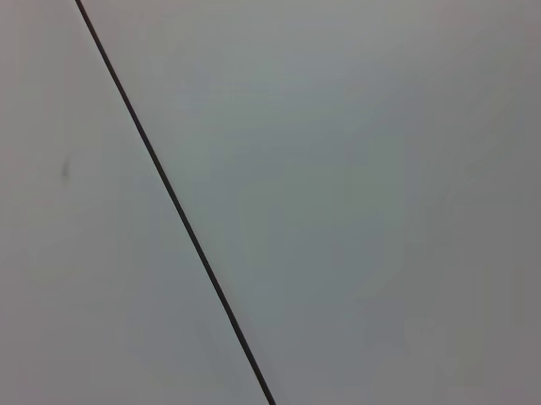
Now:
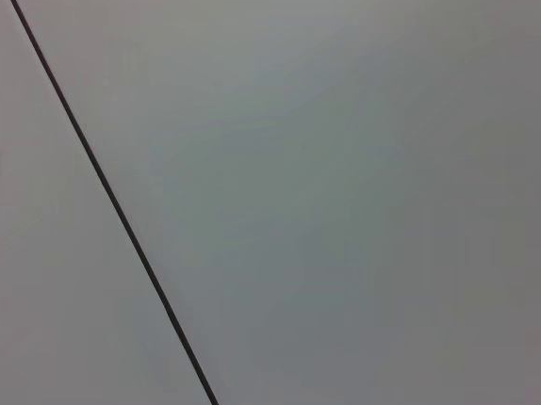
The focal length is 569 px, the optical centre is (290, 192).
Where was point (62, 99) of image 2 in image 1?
[127, 104]
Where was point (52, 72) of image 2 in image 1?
[118, 78]
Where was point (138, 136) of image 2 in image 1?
[199, 139]
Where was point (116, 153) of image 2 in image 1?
[178, 156]
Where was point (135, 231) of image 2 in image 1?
[195, 232]
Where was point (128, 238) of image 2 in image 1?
[189, 239]
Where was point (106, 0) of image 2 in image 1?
[170, 8]
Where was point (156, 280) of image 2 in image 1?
[216, 280]
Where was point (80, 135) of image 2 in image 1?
[144, 138]
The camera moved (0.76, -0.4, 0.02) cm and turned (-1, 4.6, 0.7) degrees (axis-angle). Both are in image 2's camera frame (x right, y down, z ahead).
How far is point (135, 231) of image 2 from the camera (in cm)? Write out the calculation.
Same point in image 1: (195, 232)
Lens distortion: small
Without the rotation = (195, 232) rotated by (1, -4.6, -0.7) degrees = (148, 224)
Shift in x = 148 - 135 = 13 px
Pixels from centre = 148 - 290 = -142 px
Depth = (focal length * move right - pixels from centre * move ahead) / shift = (569 * 0.76 - (-142) * 0.02) / 13 = (432.44 - (-2.84)) / 13 = 435.28 / 13 = 33.5 cm
